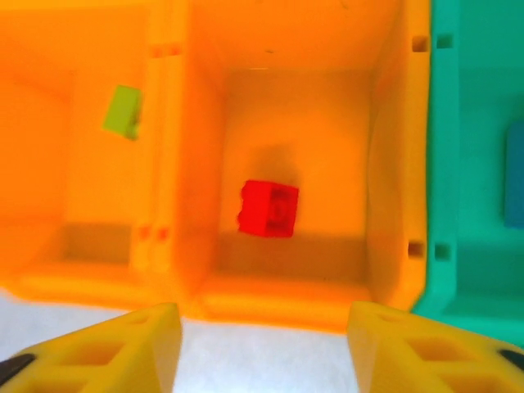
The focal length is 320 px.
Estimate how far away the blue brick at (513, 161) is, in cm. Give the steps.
True span: about 6.5 cm
Edge pixels: (513, 121), (513, 227)
Span in the image = 227 - 121 = 106 px
Distance from the camera = focal length * true span / span in the image = 320 * 6.5 / 106 = 19.6 cm
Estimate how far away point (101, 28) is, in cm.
18.1
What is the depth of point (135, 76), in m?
0.229
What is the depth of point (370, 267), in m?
0.190
